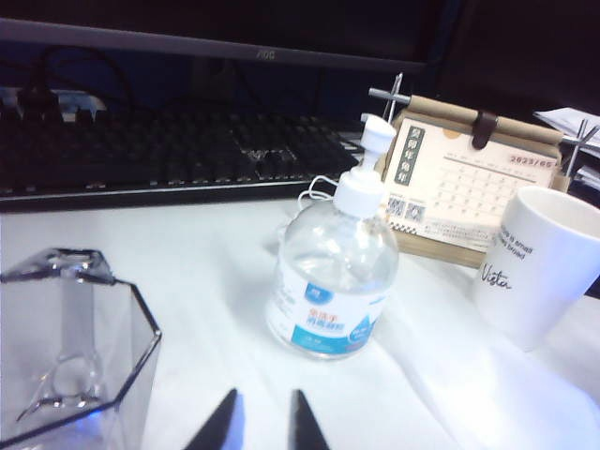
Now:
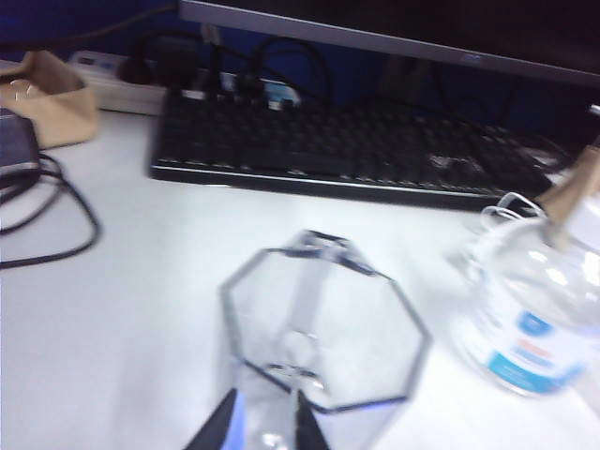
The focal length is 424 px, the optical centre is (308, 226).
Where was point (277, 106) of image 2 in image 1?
[73, 117]
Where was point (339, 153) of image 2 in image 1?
[144, 159]
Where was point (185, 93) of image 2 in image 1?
out of view
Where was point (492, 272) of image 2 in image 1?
[281, 253]
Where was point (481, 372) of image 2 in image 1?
[291, 348]
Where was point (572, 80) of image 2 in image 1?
[364, 67]
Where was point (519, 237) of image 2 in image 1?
[298, 217]
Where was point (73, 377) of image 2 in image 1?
out of view
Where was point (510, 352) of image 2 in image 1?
[306, 324]
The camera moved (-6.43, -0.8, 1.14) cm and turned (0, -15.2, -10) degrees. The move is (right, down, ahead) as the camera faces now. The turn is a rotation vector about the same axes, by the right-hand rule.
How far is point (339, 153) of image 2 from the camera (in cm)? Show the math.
Same point in image 1: (144, 159)
Lens distortion: small
With the camera's turn undone = (144, 159) rotated by (0, 15.2, 10) degrees = (276, 147)
Parallax in x = 276 - 339 = -63 px
Pixels from centre = 276 - 308 = -32 px
Depth = (focal length · move right - pixels from centre · move ahead) / parallax = (424 · (-6.43) - (-32) · 1.14) / (-63) = (-2726.32 - (-36.48)) / (-63) = -2689.84 / (-63) = 42.7 cm
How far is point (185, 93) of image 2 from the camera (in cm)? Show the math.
Same point in image 1: out of view, so can't triangulate
Estimated depth ≈ 47.4 cm
